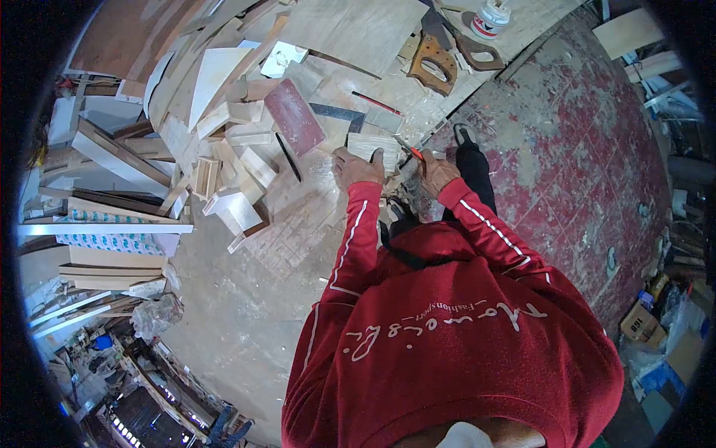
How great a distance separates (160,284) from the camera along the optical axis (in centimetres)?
172.9

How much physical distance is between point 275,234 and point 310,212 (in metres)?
0.132

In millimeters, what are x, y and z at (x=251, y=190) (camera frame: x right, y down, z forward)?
(-331, -116, 572)

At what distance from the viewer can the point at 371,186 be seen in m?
0.429

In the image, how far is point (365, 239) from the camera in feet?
1.344

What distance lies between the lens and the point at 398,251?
47.5 centimetres

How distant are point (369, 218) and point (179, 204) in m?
1.946

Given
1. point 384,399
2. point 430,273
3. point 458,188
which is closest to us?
point 384,399

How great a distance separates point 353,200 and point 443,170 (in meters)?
0.187

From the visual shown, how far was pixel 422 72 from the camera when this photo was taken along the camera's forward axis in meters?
0.435

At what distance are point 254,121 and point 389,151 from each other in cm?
39.1

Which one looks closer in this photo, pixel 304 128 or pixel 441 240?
pixel 441 240

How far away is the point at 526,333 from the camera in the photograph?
16.9cm

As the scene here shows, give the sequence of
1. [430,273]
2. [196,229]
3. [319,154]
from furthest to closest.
[196,229] > [319,154] > [430,273]

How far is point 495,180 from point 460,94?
0.743 metres

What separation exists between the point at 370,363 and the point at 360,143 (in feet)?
1.429

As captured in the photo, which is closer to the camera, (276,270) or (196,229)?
(276,270)

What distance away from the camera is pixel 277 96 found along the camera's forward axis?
0.463m

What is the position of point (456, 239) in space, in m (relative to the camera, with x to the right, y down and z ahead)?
(0.168, 0.015, 0.428)

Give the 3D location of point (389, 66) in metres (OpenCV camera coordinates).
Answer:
(0.046, -0.396, 0.445)

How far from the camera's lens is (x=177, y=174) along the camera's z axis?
1359 millimetres

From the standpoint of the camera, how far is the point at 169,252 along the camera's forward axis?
5.158ft

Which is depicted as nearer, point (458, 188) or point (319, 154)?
point (458, 188)
